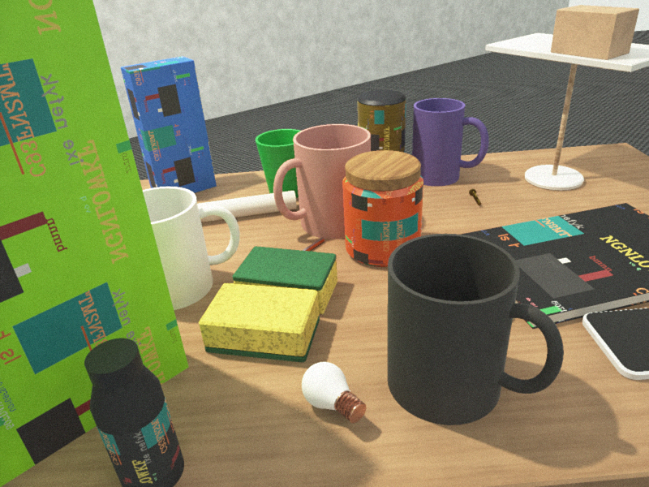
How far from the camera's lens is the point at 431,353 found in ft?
1.132

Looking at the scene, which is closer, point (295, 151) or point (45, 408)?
point (45, 408)

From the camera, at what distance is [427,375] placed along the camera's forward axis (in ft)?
1.170

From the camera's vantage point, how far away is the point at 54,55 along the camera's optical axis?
291mm

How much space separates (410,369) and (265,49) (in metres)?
3.179

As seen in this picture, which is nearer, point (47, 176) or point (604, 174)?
point (47, 176)

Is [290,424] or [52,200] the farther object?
[290,424]

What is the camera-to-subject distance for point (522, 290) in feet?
1.600

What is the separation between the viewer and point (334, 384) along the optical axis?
37.7 centimetres

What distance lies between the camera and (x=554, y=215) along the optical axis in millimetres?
634

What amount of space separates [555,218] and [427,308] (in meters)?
0.348

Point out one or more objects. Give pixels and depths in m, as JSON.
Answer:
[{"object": "box", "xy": [170, 123], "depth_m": 0.693}, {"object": "sponge", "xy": [290, 271], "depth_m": 0.498}]

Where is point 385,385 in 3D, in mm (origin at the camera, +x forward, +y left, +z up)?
(411, -49, -114)

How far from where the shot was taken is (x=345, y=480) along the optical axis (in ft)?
1.121

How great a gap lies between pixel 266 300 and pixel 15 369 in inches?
7.76

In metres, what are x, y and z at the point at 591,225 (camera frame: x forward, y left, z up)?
(0.584, -0.303, 0.021)

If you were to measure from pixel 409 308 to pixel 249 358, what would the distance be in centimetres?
17.2

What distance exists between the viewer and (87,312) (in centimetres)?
35.6
